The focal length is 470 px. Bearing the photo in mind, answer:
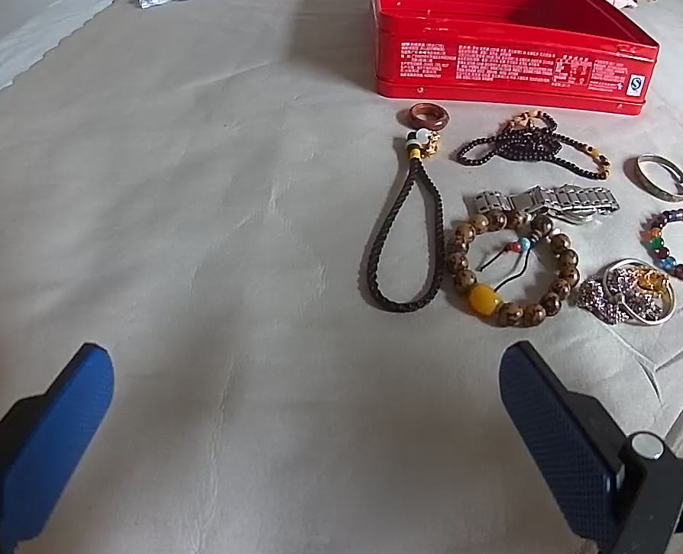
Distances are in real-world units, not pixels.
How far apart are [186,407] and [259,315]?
0.06 m

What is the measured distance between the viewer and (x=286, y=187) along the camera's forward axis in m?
0.28

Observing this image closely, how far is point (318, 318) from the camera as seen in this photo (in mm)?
219

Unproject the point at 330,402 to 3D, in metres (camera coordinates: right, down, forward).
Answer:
(-0.004, 0.053, 0.193)

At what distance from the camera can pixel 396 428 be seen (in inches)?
7.28

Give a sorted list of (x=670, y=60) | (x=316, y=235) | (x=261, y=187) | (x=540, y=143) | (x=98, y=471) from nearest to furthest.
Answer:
(x=98, y=471), (x=316, y=235), (x=261, y=187), (x=540, y=143), (x=670, y=60)

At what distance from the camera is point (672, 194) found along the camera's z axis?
26.5 cm

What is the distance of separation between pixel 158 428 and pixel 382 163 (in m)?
0.20

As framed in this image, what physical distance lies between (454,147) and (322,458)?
0.724 feet

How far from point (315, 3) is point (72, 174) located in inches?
14.91

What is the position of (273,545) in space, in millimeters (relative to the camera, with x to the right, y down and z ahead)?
(-23, 102, 155)

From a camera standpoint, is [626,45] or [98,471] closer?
[98,471]

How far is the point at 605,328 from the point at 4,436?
240 mm

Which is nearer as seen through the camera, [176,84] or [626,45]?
[626,45]

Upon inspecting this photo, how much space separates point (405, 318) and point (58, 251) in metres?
0.20

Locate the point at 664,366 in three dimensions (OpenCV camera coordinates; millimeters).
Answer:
(161, 50, 192)

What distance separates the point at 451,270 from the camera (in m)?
0.23

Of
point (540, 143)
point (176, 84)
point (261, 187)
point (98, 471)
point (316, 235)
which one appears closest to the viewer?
point (98, 471)

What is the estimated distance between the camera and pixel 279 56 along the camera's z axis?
403mm

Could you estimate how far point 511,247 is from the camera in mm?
244

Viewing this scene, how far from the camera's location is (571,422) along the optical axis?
0.08 m

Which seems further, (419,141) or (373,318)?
(419,141)

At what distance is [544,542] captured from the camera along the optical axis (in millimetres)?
149
